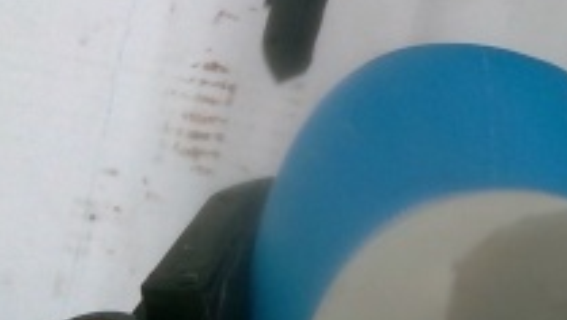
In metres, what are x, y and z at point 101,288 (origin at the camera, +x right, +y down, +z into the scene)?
(-0.115, 0.084, 0.401)

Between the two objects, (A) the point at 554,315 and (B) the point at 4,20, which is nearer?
(A) the point at 554,315

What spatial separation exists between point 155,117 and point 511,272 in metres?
0.360

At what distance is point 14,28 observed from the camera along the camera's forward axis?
1.357 feet

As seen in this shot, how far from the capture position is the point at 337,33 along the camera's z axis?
0.379 meters

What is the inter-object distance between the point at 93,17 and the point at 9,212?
0.453 ft

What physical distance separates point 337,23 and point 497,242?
33.8cm

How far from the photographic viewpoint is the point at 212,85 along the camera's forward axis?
391 millimetres

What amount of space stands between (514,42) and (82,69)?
278 mm

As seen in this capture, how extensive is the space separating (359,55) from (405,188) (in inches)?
12.56

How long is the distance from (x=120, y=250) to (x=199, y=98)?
111 mm

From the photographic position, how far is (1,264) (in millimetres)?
413

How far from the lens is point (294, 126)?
38.3cm

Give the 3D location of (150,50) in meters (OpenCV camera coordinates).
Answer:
(-0.083, -0.070, 0.399)

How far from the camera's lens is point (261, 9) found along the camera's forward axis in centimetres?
38.7

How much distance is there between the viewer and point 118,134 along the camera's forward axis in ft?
1.315

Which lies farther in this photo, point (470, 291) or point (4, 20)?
point (4, 20)

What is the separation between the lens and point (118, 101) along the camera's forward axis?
40.1 cm

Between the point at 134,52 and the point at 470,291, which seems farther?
the point at 134,52

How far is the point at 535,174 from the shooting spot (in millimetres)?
64

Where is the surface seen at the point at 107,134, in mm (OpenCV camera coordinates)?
(-111, -16, 402)
